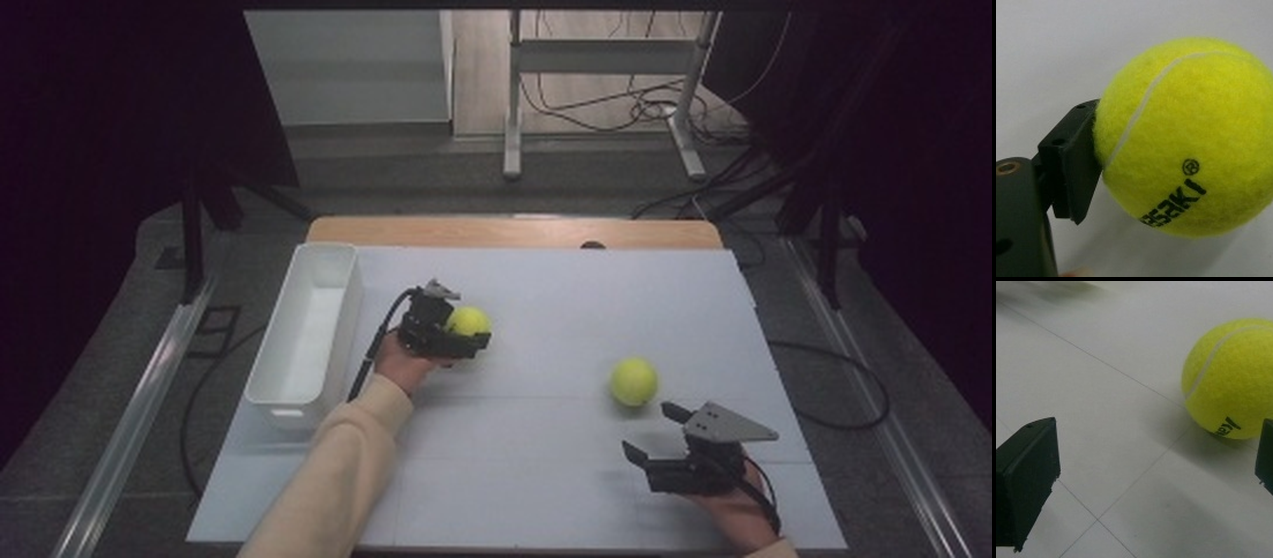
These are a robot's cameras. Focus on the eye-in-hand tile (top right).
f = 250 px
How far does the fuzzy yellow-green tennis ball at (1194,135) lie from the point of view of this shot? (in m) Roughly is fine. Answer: 0.07
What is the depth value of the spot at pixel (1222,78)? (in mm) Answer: 68
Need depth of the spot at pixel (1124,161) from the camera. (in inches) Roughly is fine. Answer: 3
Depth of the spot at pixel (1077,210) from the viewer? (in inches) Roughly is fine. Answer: 3
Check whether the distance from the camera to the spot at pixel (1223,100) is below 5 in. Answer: Yes.
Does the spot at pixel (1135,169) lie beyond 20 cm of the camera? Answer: No.
